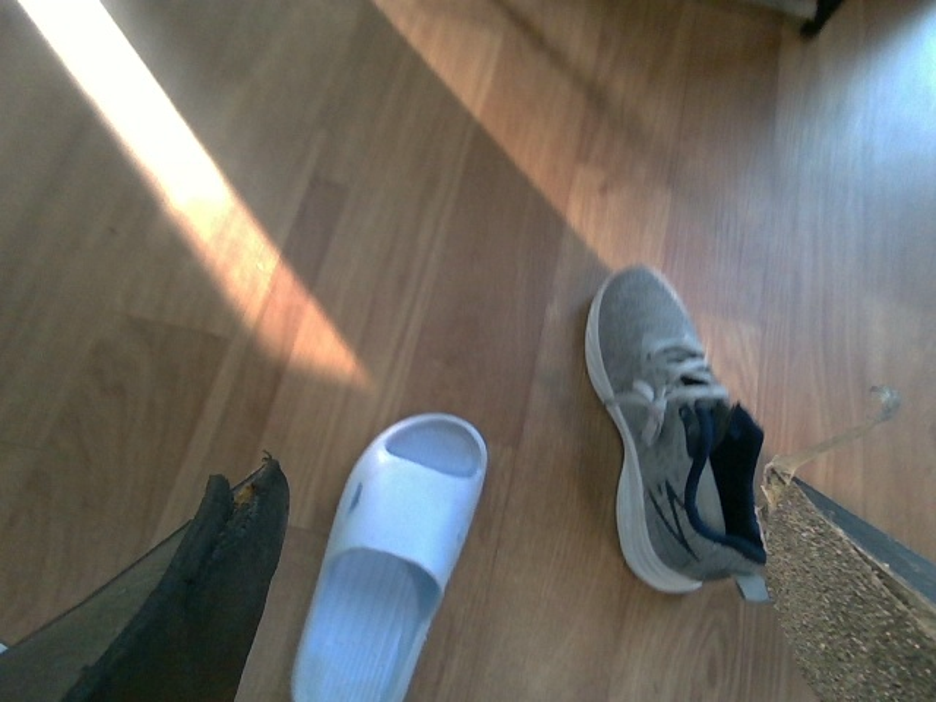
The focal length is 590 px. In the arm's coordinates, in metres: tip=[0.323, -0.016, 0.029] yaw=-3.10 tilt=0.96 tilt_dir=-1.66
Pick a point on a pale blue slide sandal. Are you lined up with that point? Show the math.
Pale blue slide sandal: at (383, 556)
Where the gripper would land if lowered straight down: (380, 590)
Offset right in the image ≈ 0.001 m
Offset up in the image ≈ 0.024 m
Image right, in the arm's axes = (cos(yaw), sin(yaw)) = (cos(-3.10), sin(-3.10)) = (-0.999, -0.042)
Image up, in the arm's axes = (-sin(yaw), cos(yaw)) = (0.042, -0.999)
Move = offset right × image right + offset up × image up = 0.001 × (-0.999, -0.042) + 0.024 × (0.042, -0.999) = (0.000, -0.024) m
Target = tip + move = (0.323, -0.016) + (0.000, -0.024) = (0.323, -0.040) m
Length of the move = √(0.000² + (-0.024)²) = 0.024 m
Lined up (within 0.02 m)? 0.024 ≥ 0.02, so no
